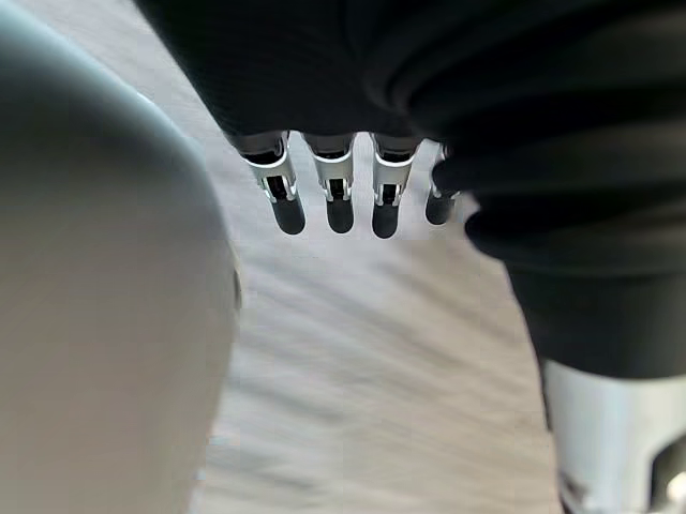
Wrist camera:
**Camera distance of the floor at pixel (354, 353)?**
59.4 centimetres

